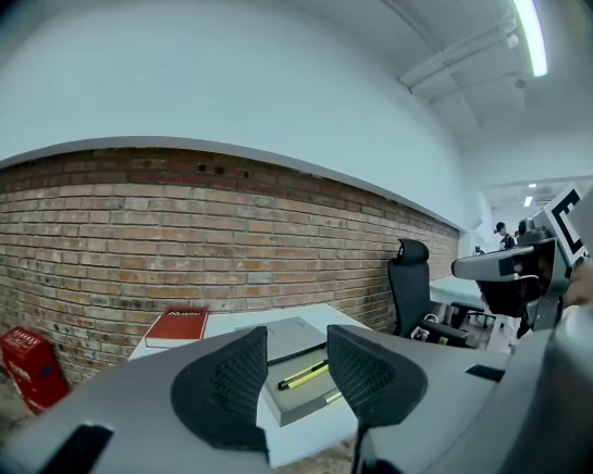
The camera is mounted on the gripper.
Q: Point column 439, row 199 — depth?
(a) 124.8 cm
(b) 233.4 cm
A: a
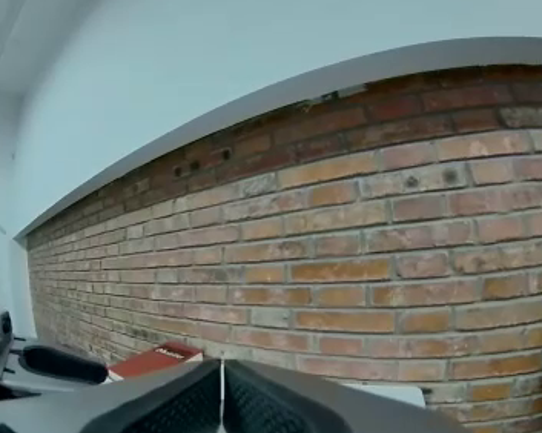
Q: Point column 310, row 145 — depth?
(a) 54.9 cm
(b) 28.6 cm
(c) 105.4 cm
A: a
